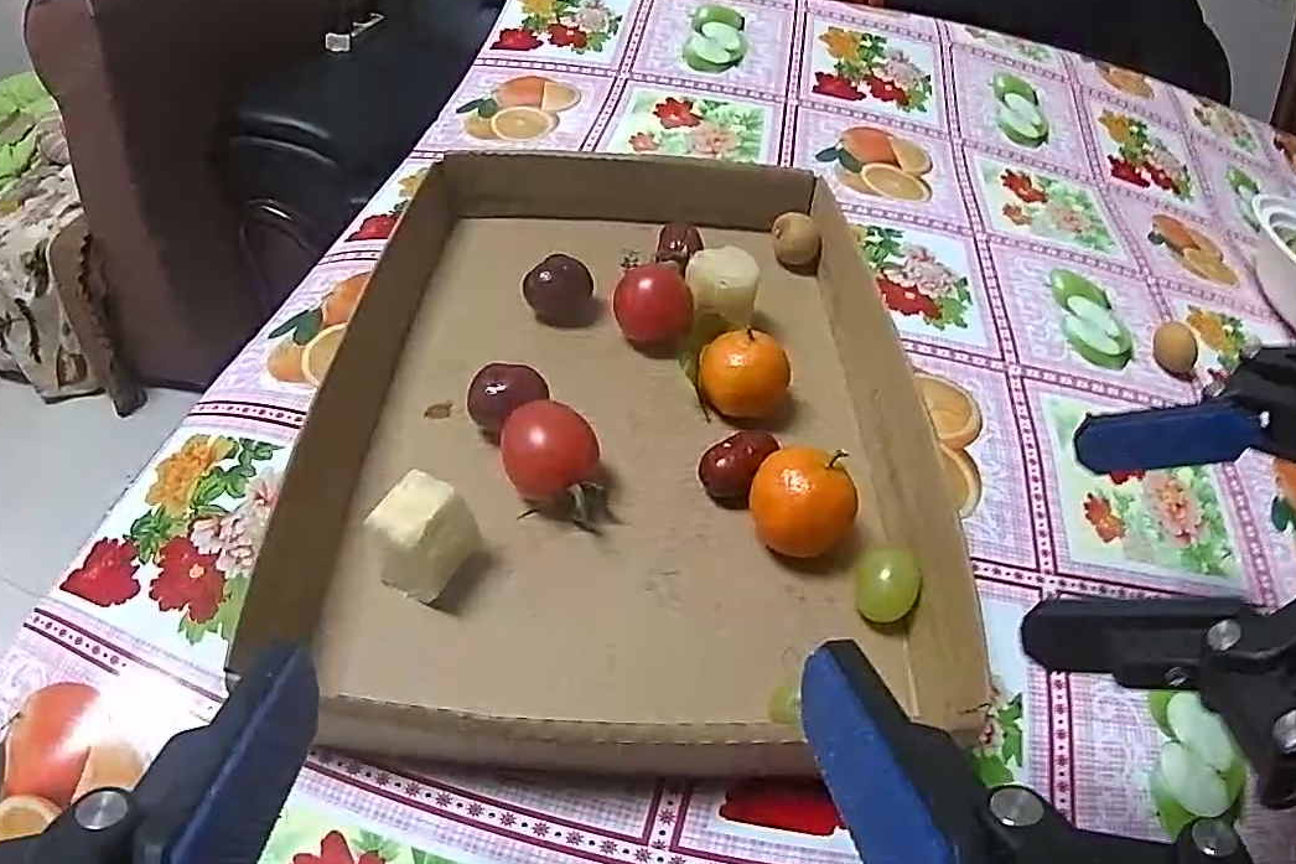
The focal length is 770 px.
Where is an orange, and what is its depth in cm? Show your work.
Location: (798, 500)
Endpoints: (803, 446), (803, 558)
Size in pixels = 558 - 446 = 112 px
Physical size ≈ 3.5 cm
Distance from the camera = focal length * physical size / size in pixels = 770 * 3.5 / 112 = 24.1 cm
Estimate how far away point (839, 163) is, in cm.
43.9
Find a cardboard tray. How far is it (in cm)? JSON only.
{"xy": [641, 645], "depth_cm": 22.4}
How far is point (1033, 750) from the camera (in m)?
0.190
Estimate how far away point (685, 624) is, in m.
0.228
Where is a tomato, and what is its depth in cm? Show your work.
Location: (654, 304)
Endpoints: (652, 264), (652, 346)
Size in pixels = 346 - 264 = 82 px
Physical size ≈ 3.3 cm
Distance from the camera = focal length * physical size / size in pixels = 770 * 3.3 / 82 = 31.0 cm
